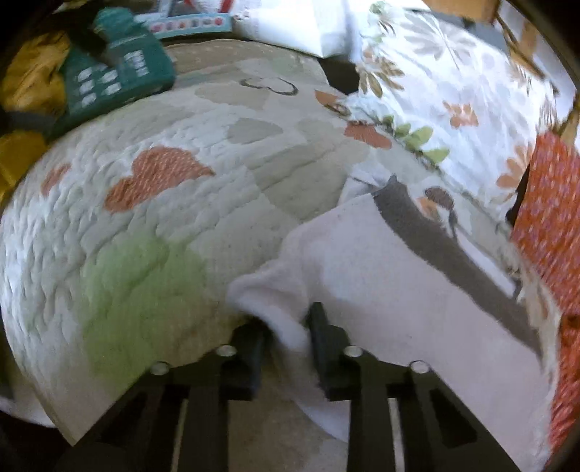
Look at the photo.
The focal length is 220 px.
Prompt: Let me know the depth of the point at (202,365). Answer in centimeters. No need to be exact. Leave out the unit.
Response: 7

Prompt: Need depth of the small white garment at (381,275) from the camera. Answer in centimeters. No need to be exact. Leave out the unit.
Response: 14

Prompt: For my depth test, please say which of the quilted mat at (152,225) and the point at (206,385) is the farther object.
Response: quilted mat at (152,225)

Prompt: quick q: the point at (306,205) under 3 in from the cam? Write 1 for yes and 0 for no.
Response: 0

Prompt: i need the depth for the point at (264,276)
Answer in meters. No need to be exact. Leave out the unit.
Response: 0.12

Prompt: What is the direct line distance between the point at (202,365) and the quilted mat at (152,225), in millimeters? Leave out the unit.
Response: 102

